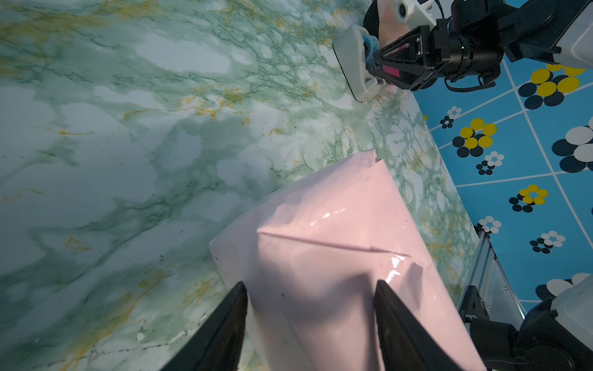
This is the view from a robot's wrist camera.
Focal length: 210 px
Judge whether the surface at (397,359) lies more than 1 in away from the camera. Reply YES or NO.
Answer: YES
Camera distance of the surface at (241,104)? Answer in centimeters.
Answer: 23 cm
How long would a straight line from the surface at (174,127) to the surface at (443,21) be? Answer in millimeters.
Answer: 379 mm
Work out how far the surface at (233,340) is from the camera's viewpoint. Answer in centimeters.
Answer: 8 cm
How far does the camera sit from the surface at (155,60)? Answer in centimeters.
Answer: 19 cm
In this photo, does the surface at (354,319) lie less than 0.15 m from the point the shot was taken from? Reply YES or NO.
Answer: YES
